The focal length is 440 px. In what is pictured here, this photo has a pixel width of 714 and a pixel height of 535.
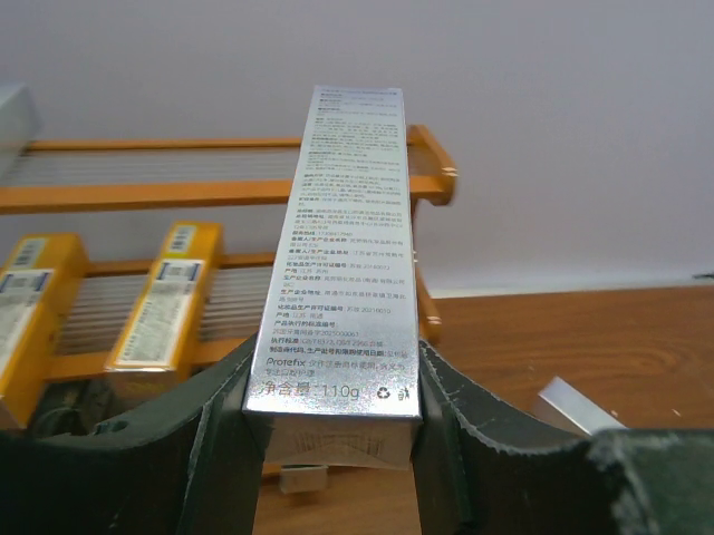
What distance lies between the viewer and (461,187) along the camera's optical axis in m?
0.60

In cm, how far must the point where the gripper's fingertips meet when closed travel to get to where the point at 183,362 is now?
22.6

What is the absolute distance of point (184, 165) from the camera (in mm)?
349

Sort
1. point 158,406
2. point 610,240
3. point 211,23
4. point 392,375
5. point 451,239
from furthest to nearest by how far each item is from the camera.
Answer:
point 610,240 → point 451,239 → point 211,23 → point 392,375 → point 158,406

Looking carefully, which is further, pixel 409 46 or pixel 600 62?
pixel 600 62

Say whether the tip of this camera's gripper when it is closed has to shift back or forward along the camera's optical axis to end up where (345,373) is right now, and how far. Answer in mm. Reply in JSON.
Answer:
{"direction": "back", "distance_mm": 40}

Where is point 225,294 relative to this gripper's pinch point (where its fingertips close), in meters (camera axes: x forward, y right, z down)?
(0.285, -0.130, -0.001)

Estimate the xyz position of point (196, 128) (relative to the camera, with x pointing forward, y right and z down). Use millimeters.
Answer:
(498, -193, -164)

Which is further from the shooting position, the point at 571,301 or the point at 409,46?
the point at 571,301

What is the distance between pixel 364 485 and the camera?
1.483 ft

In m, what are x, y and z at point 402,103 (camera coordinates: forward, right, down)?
(0.202, 0.018, -0.078)

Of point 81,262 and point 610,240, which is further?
point 610,240

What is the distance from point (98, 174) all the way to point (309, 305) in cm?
29.0

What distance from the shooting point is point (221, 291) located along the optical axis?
17.11 inches

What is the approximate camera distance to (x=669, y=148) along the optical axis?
2.013 ft

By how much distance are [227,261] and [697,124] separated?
65.1 cm

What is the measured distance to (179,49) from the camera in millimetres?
445

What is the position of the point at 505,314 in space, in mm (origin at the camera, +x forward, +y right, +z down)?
(663, 216, 67)

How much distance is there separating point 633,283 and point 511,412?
2.643ft

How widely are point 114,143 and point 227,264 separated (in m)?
0.15

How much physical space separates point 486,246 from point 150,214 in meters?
0.48

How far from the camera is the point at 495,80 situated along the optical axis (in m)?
0.52

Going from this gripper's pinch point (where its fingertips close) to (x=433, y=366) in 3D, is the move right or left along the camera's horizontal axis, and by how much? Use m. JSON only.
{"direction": "right", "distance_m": 0.026}

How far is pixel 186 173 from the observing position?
341 mm

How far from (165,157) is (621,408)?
1.948 feet

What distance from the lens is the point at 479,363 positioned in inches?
23.10

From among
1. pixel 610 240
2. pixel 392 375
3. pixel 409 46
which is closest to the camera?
pixel 392 375
